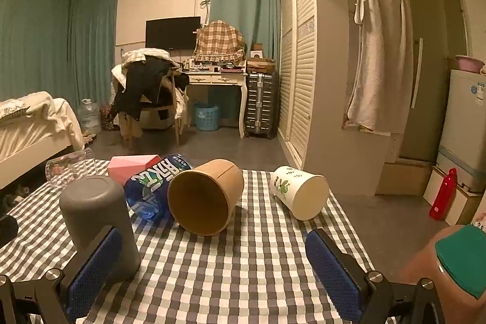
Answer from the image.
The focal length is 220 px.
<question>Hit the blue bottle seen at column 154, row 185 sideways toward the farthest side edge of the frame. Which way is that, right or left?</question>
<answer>right</answer>
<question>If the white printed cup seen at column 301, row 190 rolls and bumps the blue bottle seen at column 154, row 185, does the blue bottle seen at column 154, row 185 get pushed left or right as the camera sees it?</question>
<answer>left</answer>
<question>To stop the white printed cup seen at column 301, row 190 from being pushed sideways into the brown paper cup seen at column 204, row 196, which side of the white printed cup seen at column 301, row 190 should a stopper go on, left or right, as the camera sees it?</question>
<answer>left</answer>
